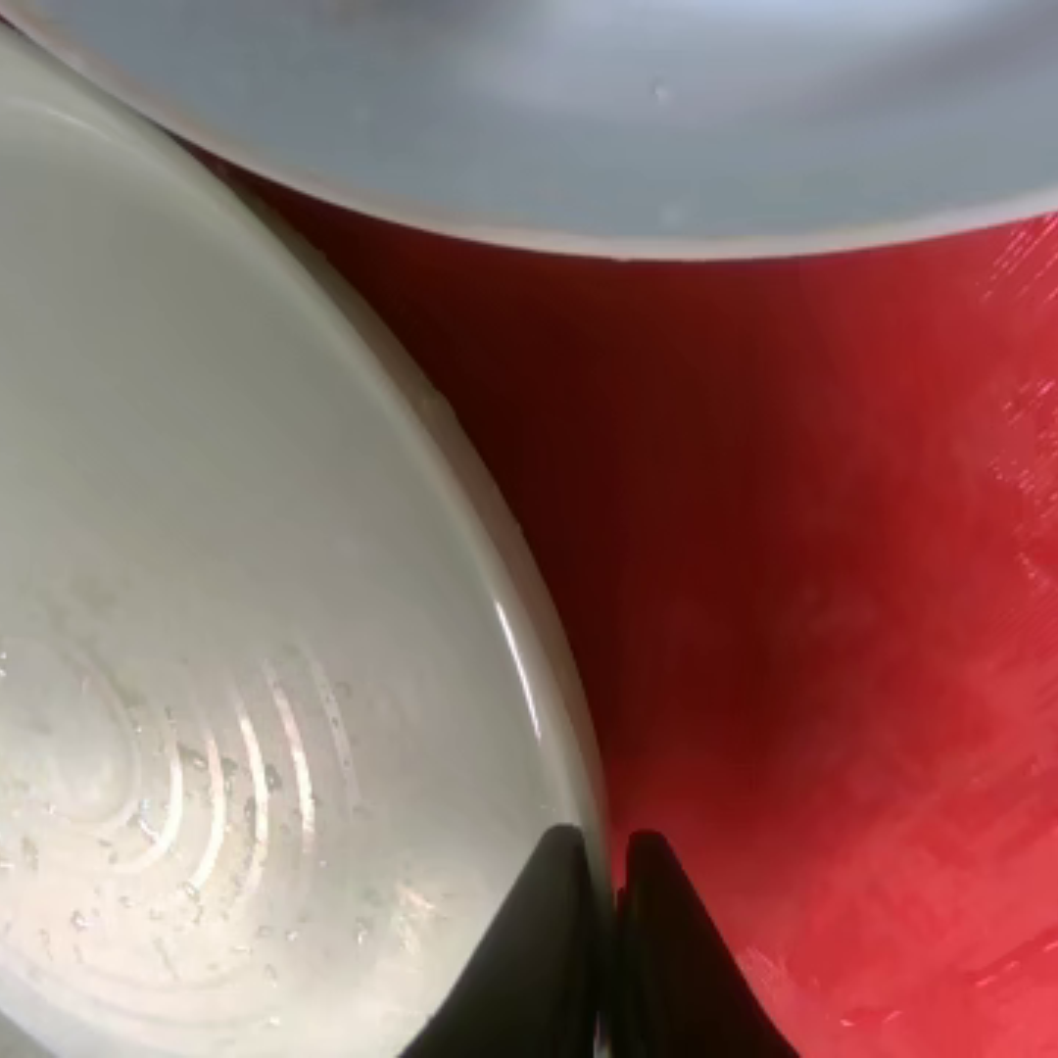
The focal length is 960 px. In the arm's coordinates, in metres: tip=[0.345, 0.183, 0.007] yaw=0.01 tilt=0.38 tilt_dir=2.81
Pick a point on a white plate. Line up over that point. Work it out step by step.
White plate: at (72, 486)
Spot straight below the gripper: (642, 807)
Offset right in the picture: about -0.075 m
Offset up in the picture: about 0.031 m
Picture right, in the arm's axes = (cos(yaw), sin(yaw)) = (cos(0.01), sin(0.01)) = (1.000, 0.010)
Picture up, in the arm's axes = (-sin(yaw), cos(yaw)) = (-0.010, 1.000)
Move = offset right * picture right + offset up * picture up = -0.075 * (1.000, 0.010) + 0.031 * (-0.010, 1.000) = (-0.075, 0.030) m
Goal = tip + move = (0.345, 0.183) + (-0.075, 0.030) = (0.270, 0.213) m
Distance to move = sqrt((-0.075)^2 + 0.030^2) = 0.081 m
Lined up before moving (within 0.02 m)? 0.081 >= 0.02, so no
